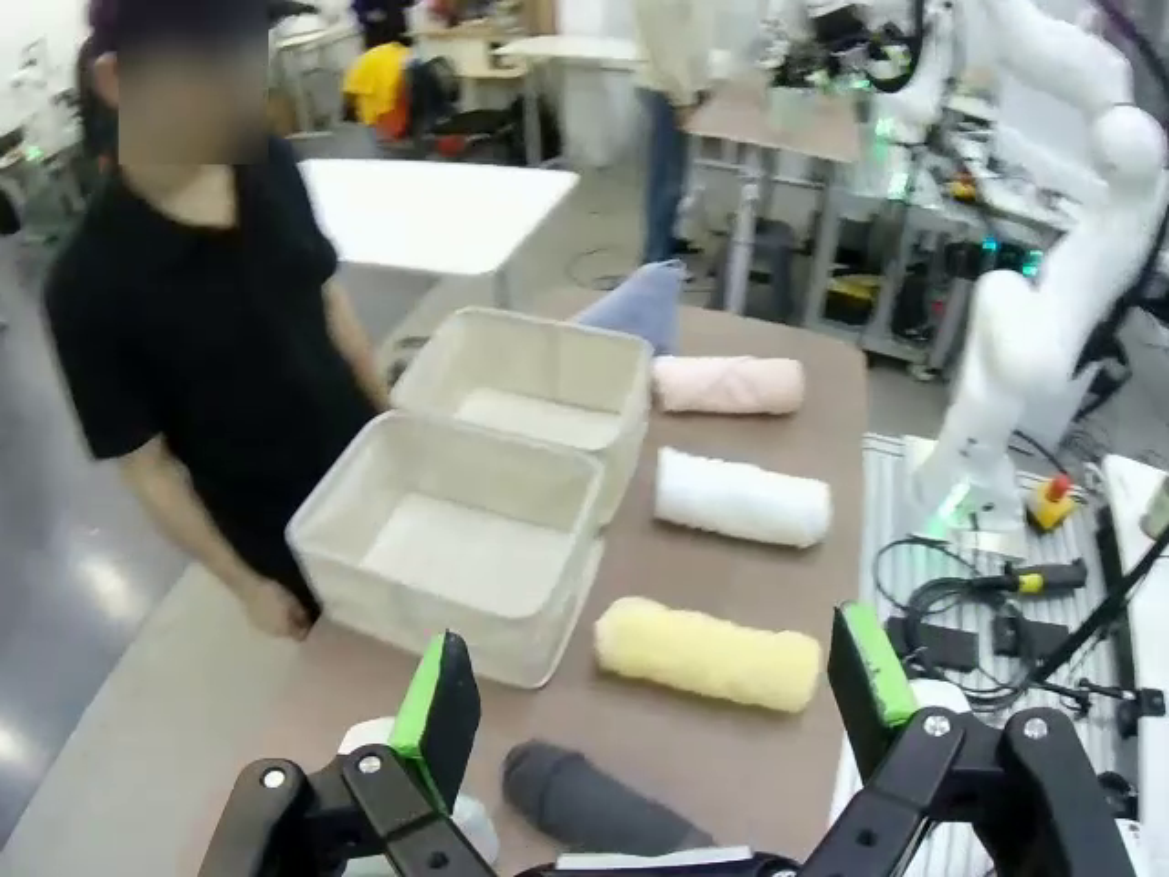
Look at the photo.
Q: If someone slid the yellow roll @ (696, 653) over to the white roll @ (740, 501), would it travel up or down in the frame?
A: Up.
Q: Is the white roll @ (740, 501) thinner than 20 cm across?
A: Yes.
